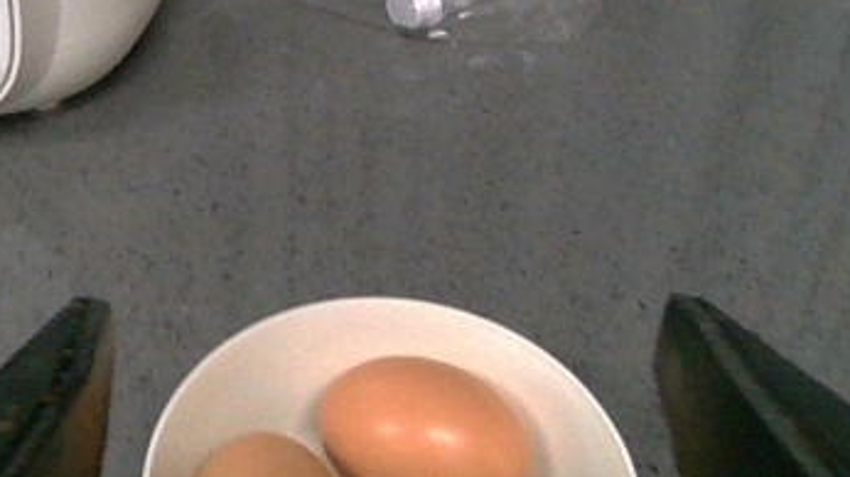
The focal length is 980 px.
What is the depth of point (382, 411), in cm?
25.8
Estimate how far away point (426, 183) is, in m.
0.41
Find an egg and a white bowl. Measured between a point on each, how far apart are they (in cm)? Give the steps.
Egg: pixel (421, 436), depth ≈ 25.3 cm
White bowl: pixel (264, 382), depth ≈ 27.3 cm
Gap in the image plane ≈ 4.2 cm
Depth gap = 27.3 − 25.3 = 2.0 cm
Total distance = √(gap in the image plane² + depth gap²) = √(4.2² + 2.0²) = 4.7 cm
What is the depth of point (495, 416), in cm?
25.7
